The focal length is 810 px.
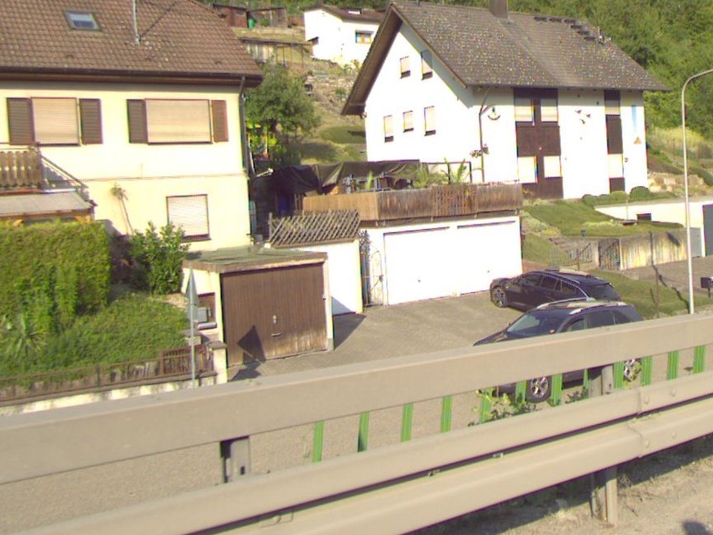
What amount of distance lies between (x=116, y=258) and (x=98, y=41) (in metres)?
6.21

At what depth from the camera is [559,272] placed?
2456cm

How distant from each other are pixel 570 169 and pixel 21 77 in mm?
27126

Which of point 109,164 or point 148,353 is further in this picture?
point 109,164

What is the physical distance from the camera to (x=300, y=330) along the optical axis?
2096cm

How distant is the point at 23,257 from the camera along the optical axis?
18.6 metres

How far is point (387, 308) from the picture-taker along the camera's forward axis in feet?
85.6

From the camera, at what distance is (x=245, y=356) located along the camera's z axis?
2028cm

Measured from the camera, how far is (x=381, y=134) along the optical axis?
1772 inches

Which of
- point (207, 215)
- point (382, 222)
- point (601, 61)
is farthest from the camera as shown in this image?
point (601, 61)

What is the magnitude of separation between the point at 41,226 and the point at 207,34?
31.5ft

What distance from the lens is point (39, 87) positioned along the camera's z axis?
882 inches

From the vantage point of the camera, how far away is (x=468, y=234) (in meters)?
28.4

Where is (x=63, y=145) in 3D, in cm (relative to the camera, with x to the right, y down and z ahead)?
(-785, -320, 2277)

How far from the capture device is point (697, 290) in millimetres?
23734

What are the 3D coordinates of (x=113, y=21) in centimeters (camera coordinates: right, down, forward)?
(-726, -715, 2498)

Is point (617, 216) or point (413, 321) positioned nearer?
point (413, 321)

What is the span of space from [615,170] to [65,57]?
29.5 m

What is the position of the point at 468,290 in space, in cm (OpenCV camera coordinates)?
(396, 78, 2846)

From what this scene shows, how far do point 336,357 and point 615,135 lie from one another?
27336 mm

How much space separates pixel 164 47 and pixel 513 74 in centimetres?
1896

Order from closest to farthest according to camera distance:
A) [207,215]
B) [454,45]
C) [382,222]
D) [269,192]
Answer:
[207,215], [382,222], [269,192], [454,45]
